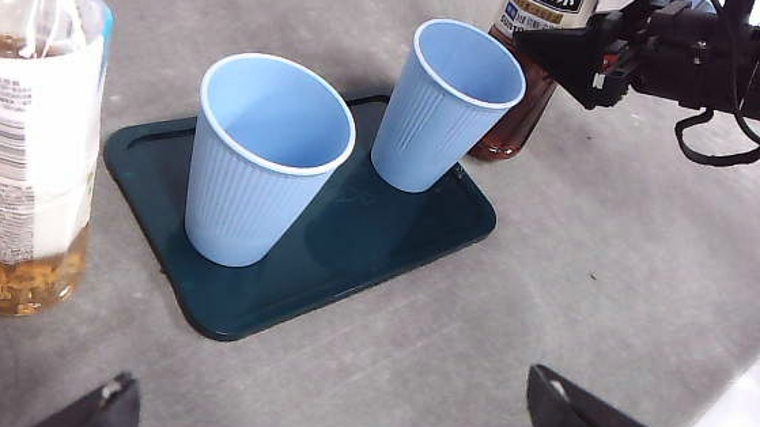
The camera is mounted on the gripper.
**Question:** If one sentence says the bottle at pixel (8, 26) is not left of centre and another says the bottle at pixel (8, 26) is not right of centre, which sentence is correct, the first or the second?
Options: the first | the second
**Answer:** the second

**Question:** Would the bottle at pixel (8, 26) mostly fit inside a crop of the image's left half?
Options: no | yes
**Answer:** yes

